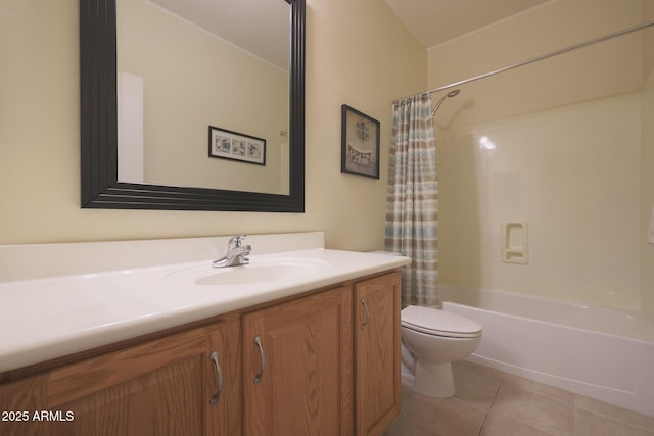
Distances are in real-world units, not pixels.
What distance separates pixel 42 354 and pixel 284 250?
940 mm

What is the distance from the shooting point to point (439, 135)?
2.62m

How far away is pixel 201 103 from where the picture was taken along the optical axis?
3.52 feet

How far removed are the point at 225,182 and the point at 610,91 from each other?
2.62m

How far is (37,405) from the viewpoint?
1.25 feet

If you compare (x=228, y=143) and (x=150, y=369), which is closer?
(x=150, y=369)

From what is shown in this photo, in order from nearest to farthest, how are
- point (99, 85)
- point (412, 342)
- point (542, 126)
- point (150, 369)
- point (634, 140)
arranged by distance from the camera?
point (150, 369)
point (99, 85)
point (412, 342)
point (634, 140)
point (542, 126)

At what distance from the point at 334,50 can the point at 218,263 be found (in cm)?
143

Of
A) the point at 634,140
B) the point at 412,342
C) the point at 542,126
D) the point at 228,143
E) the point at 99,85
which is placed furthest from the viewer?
the point at 542,126

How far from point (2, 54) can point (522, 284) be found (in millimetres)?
2990

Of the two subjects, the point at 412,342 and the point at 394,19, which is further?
the point at 394,19

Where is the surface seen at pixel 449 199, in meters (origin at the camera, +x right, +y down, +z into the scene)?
(1.17, -0.18, 2.56)

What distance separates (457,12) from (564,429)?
9.18 ft

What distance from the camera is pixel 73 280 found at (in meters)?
0.73

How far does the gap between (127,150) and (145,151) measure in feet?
0.18

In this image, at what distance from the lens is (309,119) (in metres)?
1.48

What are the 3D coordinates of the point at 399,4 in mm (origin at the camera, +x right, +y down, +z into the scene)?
(565, -1674, 2088)

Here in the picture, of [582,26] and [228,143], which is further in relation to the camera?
[582,26]

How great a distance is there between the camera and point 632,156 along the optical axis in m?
1.79

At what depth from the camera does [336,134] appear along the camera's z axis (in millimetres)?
1649

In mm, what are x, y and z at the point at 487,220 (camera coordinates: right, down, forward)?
(1414, 18, 2340)

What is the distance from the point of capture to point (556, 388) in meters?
1.53

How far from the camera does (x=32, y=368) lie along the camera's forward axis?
0.38 metres
